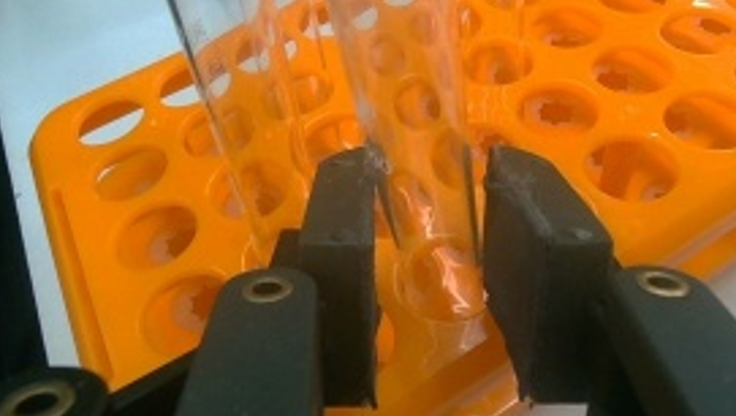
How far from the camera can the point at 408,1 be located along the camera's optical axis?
7.2 centimetres

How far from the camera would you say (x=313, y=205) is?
8.5 centimetres

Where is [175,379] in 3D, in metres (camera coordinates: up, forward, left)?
(-0.020, 0.069, 0.022)

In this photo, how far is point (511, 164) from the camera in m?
0.092

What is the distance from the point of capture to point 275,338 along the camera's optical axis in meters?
0.064

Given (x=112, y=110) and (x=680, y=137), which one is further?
(x=112, y=110)

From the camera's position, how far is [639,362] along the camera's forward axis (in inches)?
2.45

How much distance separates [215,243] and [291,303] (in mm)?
58

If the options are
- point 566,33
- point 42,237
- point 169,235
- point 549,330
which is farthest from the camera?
point 42,237

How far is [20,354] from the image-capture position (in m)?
0.295

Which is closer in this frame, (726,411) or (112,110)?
(726,411)

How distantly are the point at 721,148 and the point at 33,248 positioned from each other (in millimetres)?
198

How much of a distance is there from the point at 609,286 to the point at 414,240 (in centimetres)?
3.1

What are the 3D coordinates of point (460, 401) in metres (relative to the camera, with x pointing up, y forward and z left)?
(-0.033, 0.100, -0.016)

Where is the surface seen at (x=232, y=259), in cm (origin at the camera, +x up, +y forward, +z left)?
(-1.0, 11.6, 2.6)

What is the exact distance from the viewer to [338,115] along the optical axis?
0.141 metres

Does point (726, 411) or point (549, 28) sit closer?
point (726, 411)

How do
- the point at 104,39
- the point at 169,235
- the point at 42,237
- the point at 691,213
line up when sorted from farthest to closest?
the point at 104,39 > the point at 42,237 > the point at 169,235 > the point at 691,213

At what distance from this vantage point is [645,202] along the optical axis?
113 mm

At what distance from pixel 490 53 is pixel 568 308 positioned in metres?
0.090

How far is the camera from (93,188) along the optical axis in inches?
5.43

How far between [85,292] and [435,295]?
72 millimetres

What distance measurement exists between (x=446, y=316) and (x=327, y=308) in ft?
0.087
